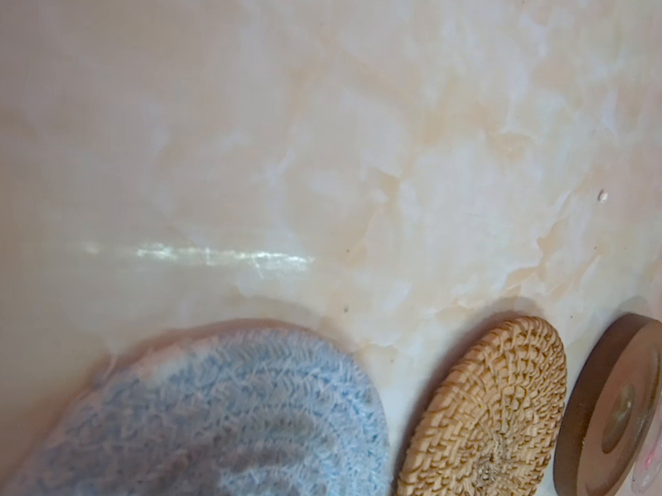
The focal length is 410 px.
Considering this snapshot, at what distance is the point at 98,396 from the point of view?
7.3cm

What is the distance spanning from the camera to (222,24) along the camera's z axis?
8.0 centimetres

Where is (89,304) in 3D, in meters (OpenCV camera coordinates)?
(-0.045, 0.010, 0.071)

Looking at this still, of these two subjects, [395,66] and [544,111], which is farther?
[544,111]

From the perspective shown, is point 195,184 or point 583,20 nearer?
point 195,184

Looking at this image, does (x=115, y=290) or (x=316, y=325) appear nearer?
(x=115, y=290)

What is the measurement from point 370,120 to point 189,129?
0.153ft

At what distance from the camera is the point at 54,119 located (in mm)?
65

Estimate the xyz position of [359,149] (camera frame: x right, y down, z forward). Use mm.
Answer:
(6, -22, 106)

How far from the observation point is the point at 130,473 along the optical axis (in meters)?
0.077

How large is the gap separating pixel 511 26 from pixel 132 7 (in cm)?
11.1

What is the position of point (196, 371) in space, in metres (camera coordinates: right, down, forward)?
(-0.029, 0.025, 0.085)

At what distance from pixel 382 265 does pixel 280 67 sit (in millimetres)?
55

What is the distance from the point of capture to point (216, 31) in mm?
80

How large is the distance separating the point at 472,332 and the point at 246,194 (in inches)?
4.06

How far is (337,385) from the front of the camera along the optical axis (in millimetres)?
109

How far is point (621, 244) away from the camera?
8.76 inches

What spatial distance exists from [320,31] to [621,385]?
0.781ft

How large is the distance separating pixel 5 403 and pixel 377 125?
0.317 feet

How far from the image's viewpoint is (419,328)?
133mm

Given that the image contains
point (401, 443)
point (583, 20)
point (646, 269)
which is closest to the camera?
point (401, 443)

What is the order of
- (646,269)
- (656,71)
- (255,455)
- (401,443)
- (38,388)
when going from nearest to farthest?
(38,388)
(255,455)
(401,443)
(656,71)
(646,269)

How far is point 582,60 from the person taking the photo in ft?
0.542
